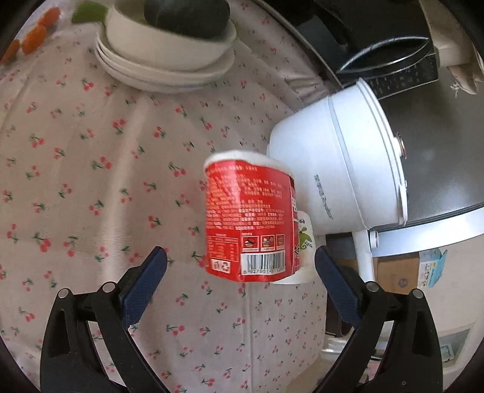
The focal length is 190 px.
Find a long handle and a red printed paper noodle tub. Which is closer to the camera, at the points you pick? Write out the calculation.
Long handle: at (363, 254), depth ≈ 29.9 cm
Red printed paper noodle tub: at (249, 216), depth ≈ 12.3 cm
Comparison: 12.3 < 29.9
Closer to the camera: red printed paper noodle tub
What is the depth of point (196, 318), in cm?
15.3
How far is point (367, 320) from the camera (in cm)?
4.3
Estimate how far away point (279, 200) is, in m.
0.14
